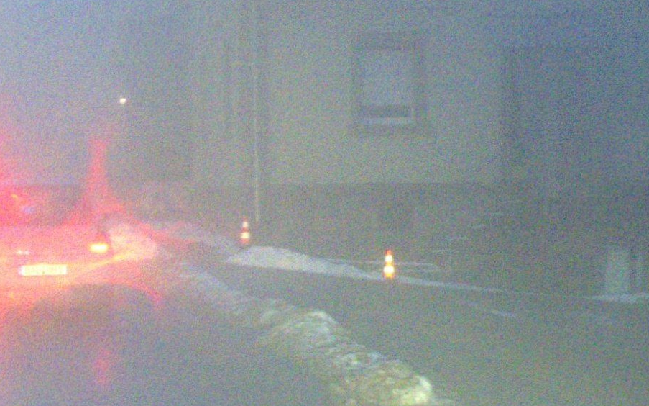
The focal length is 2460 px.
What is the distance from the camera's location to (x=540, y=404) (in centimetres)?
1697

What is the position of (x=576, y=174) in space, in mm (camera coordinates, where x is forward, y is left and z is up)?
(38993, -3989, 448)

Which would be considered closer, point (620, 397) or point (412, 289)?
point (620, 397)

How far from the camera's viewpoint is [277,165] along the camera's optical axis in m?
39.5

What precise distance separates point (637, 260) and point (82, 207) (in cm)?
1603

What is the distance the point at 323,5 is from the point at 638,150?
571 centimetres

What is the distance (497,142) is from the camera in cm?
4003

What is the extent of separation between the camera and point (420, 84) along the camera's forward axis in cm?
3999

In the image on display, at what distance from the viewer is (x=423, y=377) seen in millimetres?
17004

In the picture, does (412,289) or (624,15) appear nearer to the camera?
(412,289)

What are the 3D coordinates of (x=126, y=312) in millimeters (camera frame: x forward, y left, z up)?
(25779, 2082, -1140)

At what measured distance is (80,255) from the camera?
2569cm

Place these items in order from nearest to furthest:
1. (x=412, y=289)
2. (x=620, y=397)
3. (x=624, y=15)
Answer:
(x=620, y=397)
(x=412, y=289)
(x=624, y=15)

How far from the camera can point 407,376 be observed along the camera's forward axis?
17.1m

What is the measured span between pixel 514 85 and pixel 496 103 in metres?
0.44

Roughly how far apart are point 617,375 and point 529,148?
70.0 ft

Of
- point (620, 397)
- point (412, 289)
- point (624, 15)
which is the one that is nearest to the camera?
point (620, 397)

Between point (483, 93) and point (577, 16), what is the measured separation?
1979 millimetres

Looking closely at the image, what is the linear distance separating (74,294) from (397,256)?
12310 mm

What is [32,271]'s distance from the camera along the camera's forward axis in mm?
25537

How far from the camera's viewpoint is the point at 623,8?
132 ft

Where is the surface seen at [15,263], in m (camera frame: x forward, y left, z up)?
(25.59, 3.21, -0.62)
